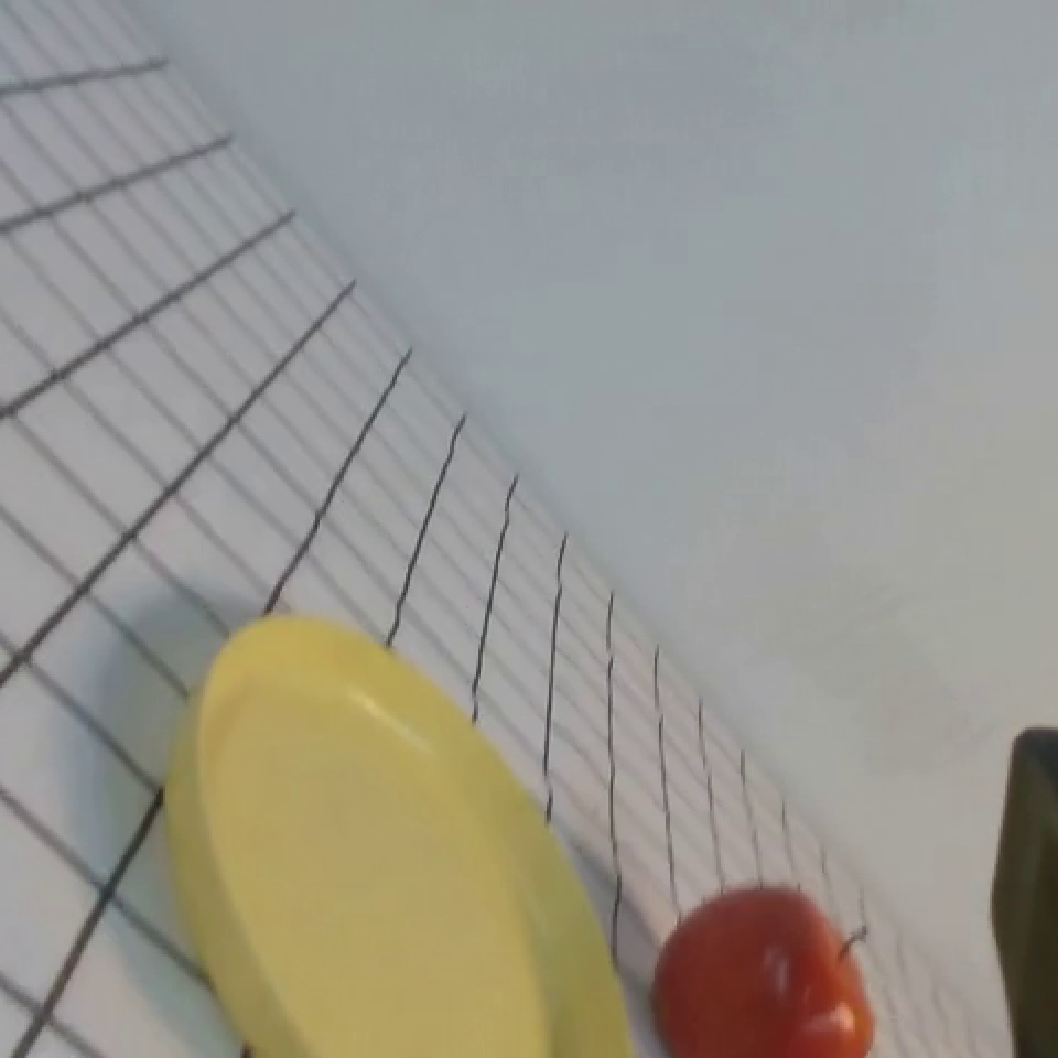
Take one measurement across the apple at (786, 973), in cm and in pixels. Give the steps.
True size: about 7.2 cm
Endpoints: (655, 973), (858, 973)
Apparent size = 858 - 655 = 203 px
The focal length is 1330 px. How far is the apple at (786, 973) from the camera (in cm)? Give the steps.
Depth = focal length * true size / apparent size = 1330 * 7.2 / 203 = 47.2 cm
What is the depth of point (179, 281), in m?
0.538
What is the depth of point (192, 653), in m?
0.378
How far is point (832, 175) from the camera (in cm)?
71.6
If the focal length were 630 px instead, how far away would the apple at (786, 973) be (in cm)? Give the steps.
Depth = focal length * true size / apparent size = 630 * 7.2 / 203 = 22.3 cm
